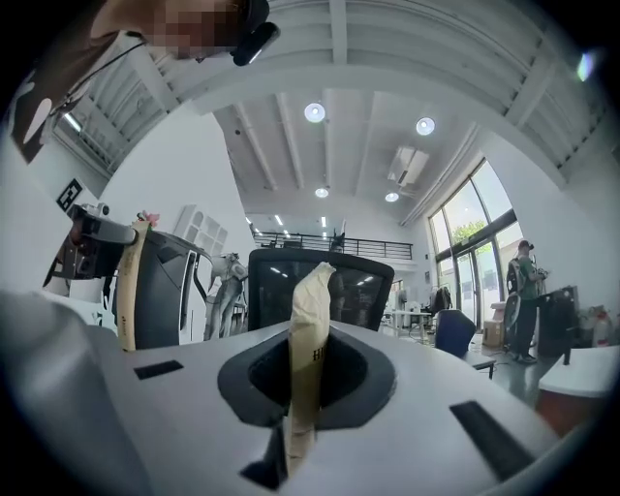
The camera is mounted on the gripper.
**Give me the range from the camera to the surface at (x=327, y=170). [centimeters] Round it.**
It's about 540 centimeters away.

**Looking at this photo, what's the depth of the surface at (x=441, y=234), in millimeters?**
It's about 4162 millimeters away.

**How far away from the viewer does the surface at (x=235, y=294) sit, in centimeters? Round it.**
161 centimeters or so.

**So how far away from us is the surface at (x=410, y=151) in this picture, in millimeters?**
3441 millimeters from the camera.

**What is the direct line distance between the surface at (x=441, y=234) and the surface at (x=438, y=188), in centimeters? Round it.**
Around 162 centimeters.

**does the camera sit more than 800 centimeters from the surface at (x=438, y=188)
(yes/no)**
No

